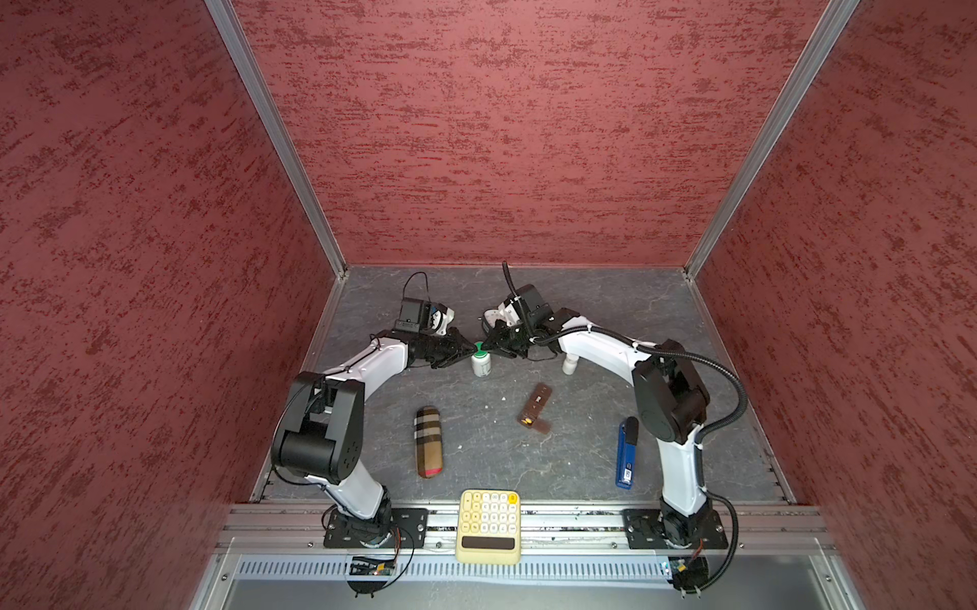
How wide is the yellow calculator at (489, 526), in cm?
12.9
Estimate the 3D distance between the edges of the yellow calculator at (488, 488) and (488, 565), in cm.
13.4
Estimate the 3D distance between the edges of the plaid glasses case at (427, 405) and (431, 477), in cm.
16.2
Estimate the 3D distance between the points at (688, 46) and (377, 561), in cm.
123.2
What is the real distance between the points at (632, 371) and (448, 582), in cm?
55.1
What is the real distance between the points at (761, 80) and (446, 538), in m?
1.201
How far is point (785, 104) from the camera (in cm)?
83.5
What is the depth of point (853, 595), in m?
0.700
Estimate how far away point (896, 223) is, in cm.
62.6
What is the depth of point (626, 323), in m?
1.101
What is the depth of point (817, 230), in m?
0.779
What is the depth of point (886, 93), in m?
0.645
